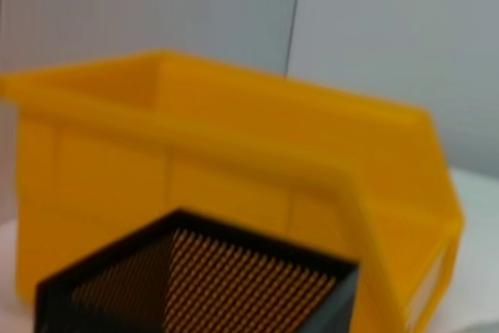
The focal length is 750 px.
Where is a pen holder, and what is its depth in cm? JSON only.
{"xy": [197, 310], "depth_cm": 28.2}
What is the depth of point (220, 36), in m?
0.692
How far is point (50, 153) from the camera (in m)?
0.393
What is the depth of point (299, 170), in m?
0.345
